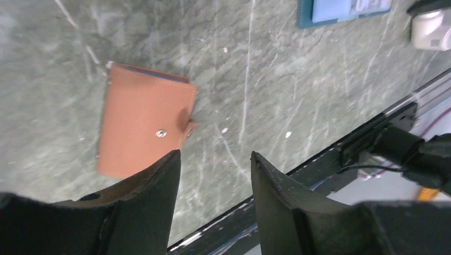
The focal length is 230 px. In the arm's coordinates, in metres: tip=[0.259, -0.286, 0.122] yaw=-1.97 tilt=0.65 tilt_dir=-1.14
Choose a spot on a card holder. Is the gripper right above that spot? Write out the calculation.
Card holder: pixel (148, 124)
Going straight down, the gripper lands at: (178, 113)
Error right in the image ≈ -0.029 m
Error up in the image ≈ -0.007 m
Image right, in the arm's axes = (cos(yaw), sin(yaw)) = (cos(-1.97), sin(-1.97)) = (-0.389, -0.921)
Image up, in the arm's axes = (-sin(yaw), cos(yaw)) = (0.921, -0.389)
Move = error right × image right + error up × image up = -0.029 × (-0.389, -0.921) + (-0.007) × (0.921, -0.389) = (0.005, 0.029) m
Goal = tip + move = (0.259, -0.286) + (0.005, 0.029) = (0.264, -0.257) m
Length of the move = √(0.005² + 0.029²) = 0.029 m
Lined up (within 0.02 m)? 0.029 ≥ 0.02, so no
